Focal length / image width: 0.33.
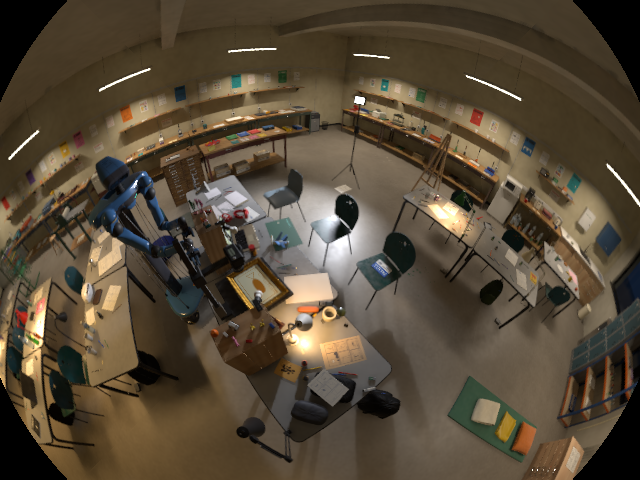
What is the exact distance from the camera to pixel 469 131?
157.52 inches

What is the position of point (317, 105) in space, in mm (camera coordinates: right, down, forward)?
(-91, -4886, 6552)

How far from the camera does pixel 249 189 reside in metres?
3.96

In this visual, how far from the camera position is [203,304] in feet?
7.32

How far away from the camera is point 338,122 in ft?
25.06

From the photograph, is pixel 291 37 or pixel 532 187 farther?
pixel 291 37

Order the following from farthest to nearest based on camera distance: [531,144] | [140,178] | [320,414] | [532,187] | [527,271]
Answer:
[532,187], [531,144], [527,271], [140,178], [320,414]

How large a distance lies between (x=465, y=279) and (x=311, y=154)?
4614 millimetres

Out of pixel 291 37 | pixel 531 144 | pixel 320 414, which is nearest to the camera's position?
pixel 320 414

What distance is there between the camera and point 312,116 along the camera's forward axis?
627.7cm

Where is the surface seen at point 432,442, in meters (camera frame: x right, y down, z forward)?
(1.163, 2.093, 1.208)

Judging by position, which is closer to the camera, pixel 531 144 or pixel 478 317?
pixel 478 317

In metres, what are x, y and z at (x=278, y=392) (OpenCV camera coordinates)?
(-0.272, 1.001, 1.107)

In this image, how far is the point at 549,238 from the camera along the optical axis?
305.5 cm

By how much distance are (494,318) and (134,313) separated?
16.865 feet

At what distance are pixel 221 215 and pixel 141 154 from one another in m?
3.97

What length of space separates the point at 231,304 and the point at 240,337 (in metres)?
0.67

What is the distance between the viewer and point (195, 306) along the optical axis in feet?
6.35

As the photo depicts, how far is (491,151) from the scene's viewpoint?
12.292ft

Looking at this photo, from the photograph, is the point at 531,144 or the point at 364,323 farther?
the point at 531,144

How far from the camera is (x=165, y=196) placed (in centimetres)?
375.9

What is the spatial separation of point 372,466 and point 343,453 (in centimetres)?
34.0

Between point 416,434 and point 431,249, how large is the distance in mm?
2701
